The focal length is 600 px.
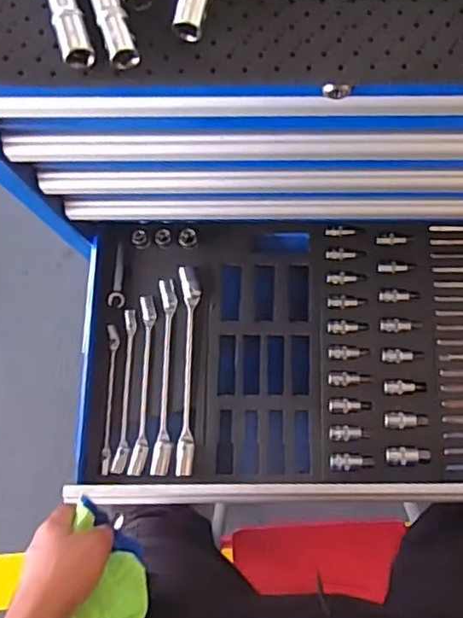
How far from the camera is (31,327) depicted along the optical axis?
4.772 ft

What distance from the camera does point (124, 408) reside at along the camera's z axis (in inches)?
30.57

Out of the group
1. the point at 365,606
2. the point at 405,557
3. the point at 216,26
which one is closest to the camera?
the point at 216,26

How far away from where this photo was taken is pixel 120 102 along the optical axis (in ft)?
1.73

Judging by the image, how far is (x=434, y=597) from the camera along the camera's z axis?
65.1 cm

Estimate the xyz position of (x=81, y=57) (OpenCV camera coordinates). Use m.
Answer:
(-0.102, -0.175, 0.418)

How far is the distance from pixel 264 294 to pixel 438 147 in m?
0.29

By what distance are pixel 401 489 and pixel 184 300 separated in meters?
0.36

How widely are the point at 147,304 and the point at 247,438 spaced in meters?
0.21

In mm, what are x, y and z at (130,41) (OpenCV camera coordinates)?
(-68, -185, 411)

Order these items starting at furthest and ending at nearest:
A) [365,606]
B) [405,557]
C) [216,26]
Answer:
[405,557] → [365,606] → [216,26]

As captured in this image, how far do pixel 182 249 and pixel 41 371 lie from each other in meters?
0.76

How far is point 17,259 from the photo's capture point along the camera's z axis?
1458 mm

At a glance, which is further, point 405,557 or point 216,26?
point 405,557

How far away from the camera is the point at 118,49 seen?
0.41 m

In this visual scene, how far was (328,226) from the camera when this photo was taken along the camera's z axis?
79.7cm

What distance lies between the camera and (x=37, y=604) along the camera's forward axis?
0.51m

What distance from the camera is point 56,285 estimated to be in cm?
146.3

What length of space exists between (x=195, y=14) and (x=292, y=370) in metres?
0.47

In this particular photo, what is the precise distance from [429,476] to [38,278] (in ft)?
3.43

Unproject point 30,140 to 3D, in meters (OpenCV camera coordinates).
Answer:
(-0.188, -0.162, 0.582)
